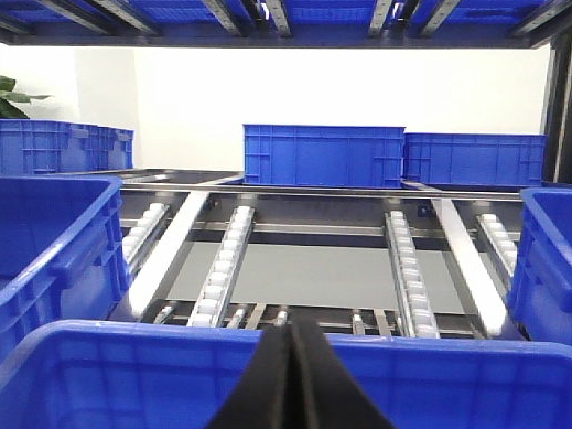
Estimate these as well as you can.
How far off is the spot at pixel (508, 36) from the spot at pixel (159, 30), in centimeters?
127.0 cm
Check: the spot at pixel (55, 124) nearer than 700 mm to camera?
no
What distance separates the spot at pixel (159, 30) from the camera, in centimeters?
That's 201.8 cm.
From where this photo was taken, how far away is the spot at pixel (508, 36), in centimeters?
Approximately 197.2 cm.
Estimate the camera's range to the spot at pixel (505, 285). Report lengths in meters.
I'd estimate 0.876 m.
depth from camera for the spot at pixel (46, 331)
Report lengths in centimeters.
Roughly 43.1 cm from the viewpoint.
